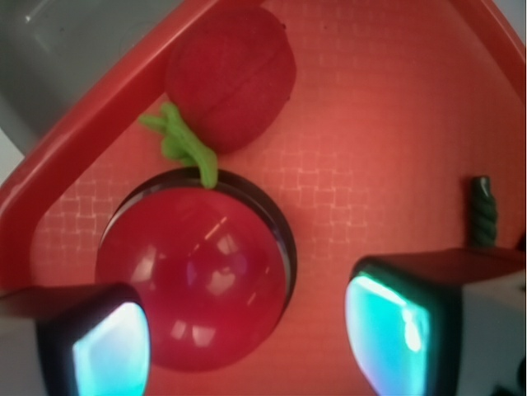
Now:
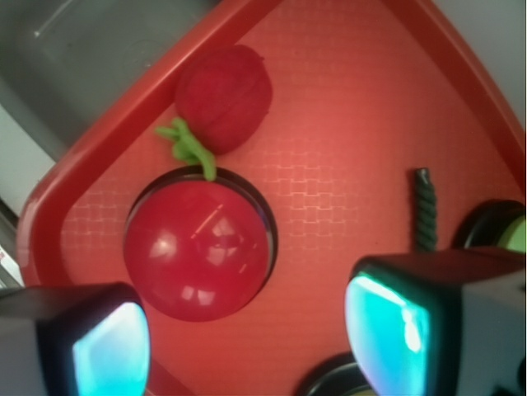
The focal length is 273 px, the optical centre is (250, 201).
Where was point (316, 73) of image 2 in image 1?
[350, 53]
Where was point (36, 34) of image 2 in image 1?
[27, 18]
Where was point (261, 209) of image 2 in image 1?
[277, 226]
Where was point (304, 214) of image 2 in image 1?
[331, 231]
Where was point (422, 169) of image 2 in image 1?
[482, 177]
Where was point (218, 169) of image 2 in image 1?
[221, 173]
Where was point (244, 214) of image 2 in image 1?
[253, 234]
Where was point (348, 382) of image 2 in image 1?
out of view
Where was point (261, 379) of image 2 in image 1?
out of view
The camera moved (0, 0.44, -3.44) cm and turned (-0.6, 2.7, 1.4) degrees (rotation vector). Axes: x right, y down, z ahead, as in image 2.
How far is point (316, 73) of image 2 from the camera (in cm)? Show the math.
Match in image 1: (350, 53)
Lens distortion: too large to triangulate
Depth by eye ≈ 16.3 cm
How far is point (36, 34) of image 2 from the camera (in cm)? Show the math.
Match in image 1: (27, 18)
Lens distortion: too large to triangulate
Depth by eye ≈ 20.1 cm
